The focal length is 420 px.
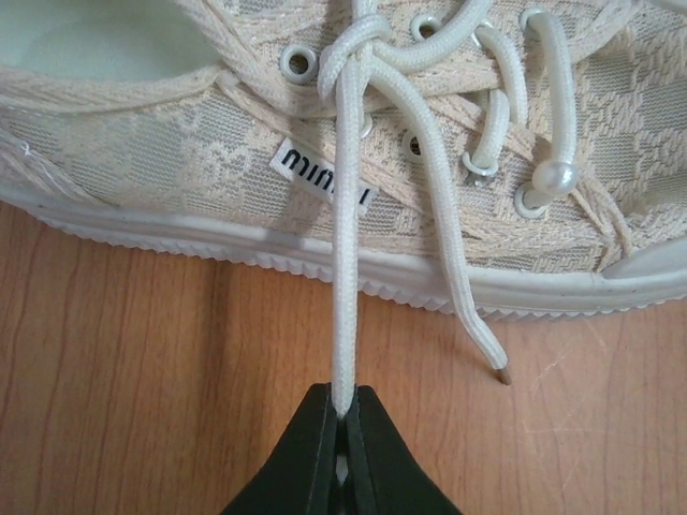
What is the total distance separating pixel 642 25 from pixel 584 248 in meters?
0.061

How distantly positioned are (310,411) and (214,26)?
82 mm

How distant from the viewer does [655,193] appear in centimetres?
11.0

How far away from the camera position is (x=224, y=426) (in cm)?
14.2

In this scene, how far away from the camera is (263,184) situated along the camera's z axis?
0.306 feet

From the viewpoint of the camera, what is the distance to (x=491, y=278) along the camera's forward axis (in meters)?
0.103

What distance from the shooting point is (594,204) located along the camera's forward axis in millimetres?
100

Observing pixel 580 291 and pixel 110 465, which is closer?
pixel 580 291

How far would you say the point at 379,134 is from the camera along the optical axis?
9.4 centimetres

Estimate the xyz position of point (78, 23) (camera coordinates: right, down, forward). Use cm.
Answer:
(-5.7, -5.2, 9.1)

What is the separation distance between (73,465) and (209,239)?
9.9 cm

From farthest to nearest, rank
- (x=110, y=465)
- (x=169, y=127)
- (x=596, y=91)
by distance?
1. (x=110, y=465)
2. (x=596, y=91)
3. (x=169, y=127)

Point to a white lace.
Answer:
(344, 269)

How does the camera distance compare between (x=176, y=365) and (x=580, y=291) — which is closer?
(x=580, y=291)

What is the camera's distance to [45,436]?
0.141m

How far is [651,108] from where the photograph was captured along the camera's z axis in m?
0.113

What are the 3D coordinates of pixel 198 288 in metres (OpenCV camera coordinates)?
(-0.049, 0.010, 0.146)

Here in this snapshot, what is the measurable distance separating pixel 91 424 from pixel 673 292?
17.9 centimetres
